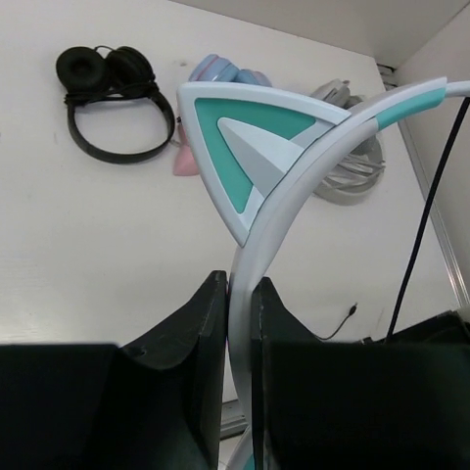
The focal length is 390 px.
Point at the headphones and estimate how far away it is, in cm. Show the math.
Position in the image: (92, 77)
Edges: (67, 113), (160, 92)
Size in the image = √((160 - 67)² + (113 - 92)²) = 95 px
Actual size ≈ 13.8 cm
Distance from the camera = focal length × actual size / size in the image = 390 × 13.8 / 95 = 56.7 cm
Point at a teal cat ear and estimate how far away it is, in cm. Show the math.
Position in the image: (249, 132)
Edges: (182, 86), (286, 172)
Size in the image = √((286 - 182)² + (172 - 86)²) = 135 px
Actual size ≈ 3.8 cm
Distance from the camera = focal length × actual size / size in the image = 390 × 3.8 / 135 = 11.0 cm
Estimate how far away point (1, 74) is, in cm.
51.0
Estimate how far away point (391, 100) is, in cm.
11.1
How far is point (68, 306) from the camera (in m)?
0.454
